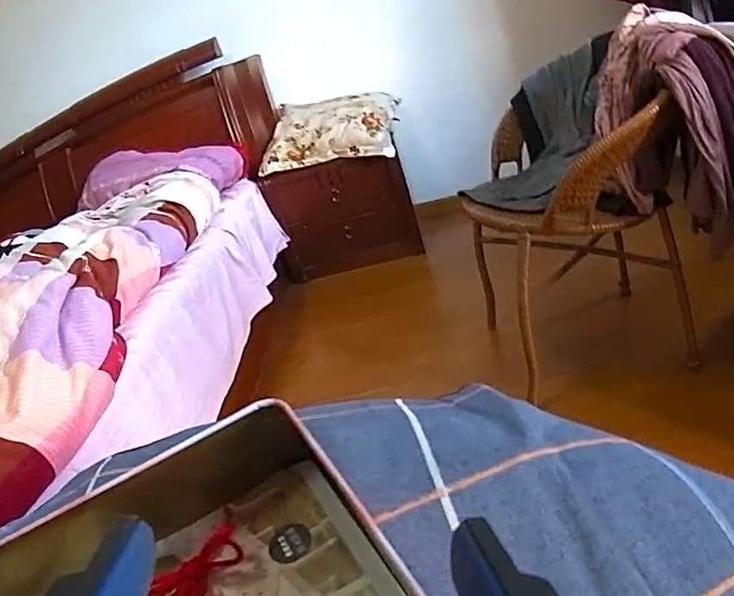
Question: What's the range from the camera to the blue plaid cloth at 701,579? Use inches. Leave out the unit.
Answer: 5.2

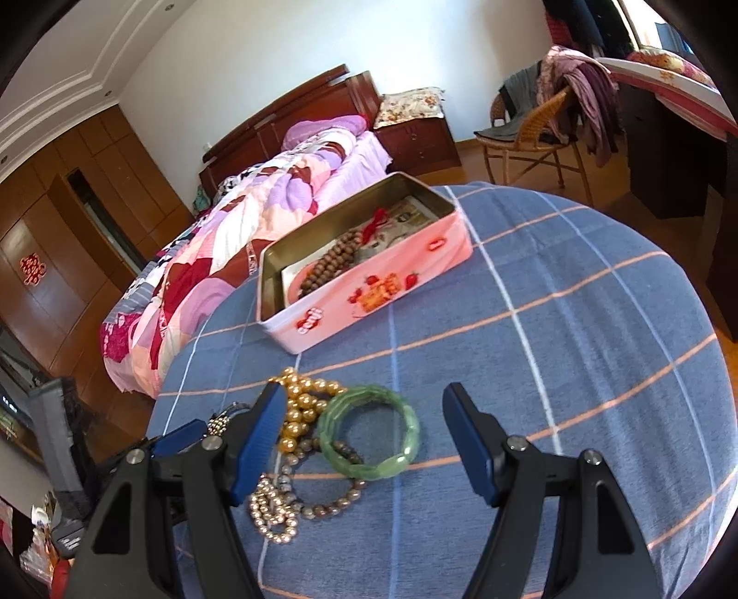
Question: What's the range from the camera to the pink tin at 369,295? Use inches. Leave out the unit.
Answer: 9.3

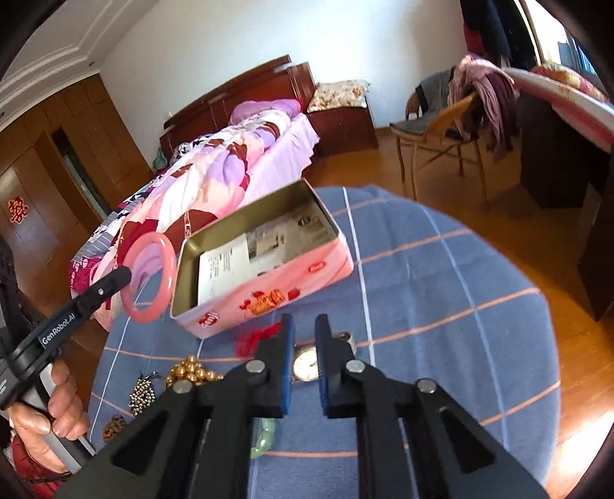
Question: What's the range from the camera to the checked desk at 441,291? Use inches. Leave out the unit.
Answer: 6.9

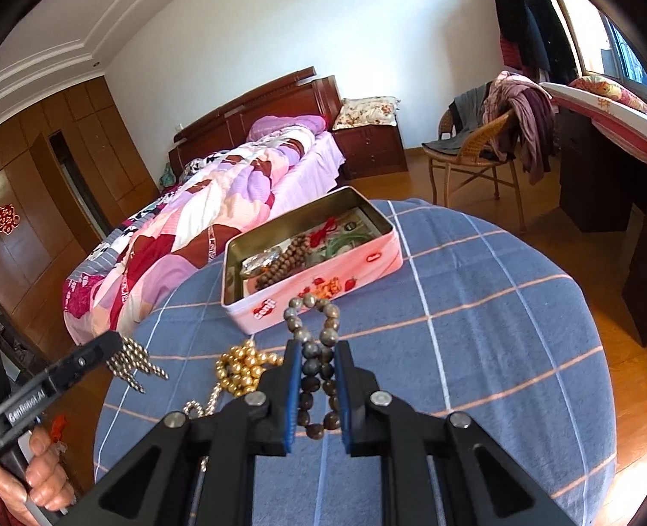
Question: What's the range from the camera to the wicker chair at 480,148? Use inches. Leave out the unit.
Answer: 33.5

